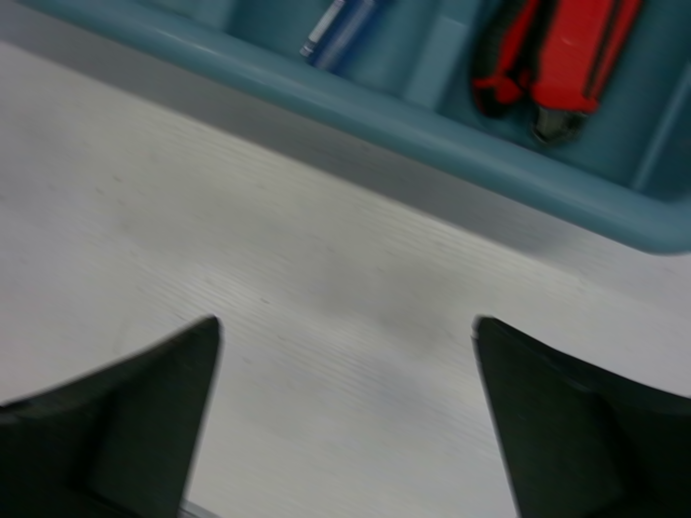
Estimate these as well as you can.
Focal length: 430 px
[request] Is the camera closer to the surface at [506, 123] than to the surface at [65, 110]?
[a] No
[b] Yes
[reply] [b] Yes
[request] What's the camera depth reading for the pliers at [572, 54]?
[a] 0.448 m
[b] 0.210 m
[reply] [b] 0.210 m
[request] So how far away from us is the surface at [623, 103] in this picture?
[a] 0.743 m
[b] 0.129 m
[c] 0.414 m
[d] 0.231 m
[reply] [d] 0.231 m
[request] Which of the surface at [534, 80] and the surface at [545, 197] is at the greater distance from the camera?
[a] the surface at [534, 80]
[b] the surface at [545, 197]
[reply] [a] the surface at [534, 80]
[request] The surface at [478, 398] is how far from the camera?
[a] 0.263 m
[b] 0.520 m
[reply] [a] 0.263 m
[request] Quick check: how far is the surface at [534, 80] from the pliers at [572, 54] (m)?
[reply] 0.020 m.
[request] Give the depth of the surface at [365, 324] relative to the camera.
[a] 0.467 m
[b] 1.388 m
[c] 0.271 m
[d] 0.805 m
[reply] [c] 0.271 m
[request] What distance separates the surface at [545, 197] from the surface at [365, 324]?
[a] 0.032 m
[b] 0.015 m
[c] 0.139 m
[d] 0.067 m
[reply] [c] 0.139 m
